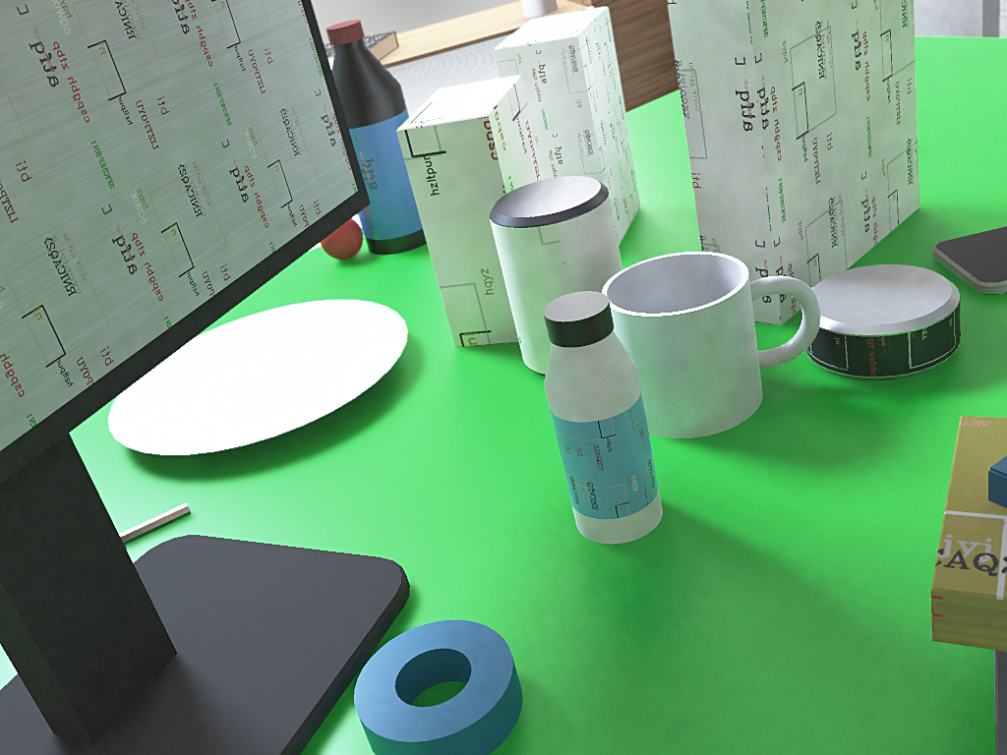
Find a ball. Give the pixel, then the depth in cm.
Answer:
(344, 241), 91.5 cm

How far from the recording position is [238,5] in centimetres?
49.4

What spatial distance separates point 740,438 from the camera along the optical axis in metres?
0.552

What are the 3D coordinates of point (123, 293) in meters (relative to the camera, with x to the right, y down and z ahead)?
(-0.161, -0.036, 0.436)

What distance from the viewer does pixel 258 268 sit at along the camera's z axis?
0.512 meters

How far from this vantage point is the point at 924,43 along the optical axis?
114.3 centimetres

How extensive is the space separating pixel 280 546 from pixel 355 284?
1.238ft

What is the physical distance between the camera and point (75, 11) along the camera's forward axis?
1.349ft

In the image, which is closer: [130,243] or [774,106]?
[130,243]

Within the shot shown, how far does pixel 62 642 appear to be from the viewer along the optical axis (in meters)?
0.425

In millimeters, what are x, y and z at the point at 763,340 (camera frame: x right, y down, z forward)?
(161, -23, 640)

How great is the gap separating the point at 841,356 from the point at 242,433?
369 mm

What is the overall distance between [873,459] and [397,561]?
243 mm

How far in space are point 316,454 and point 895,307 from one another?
350 millimetres

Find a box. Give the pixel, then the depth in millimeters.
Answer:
[576,102], 766 millimeters

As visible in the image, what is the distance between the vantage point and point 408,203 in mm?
906

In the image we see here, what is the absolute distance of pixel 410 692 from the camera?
1.423ft

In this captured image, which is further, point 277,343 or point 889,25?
point 277,343
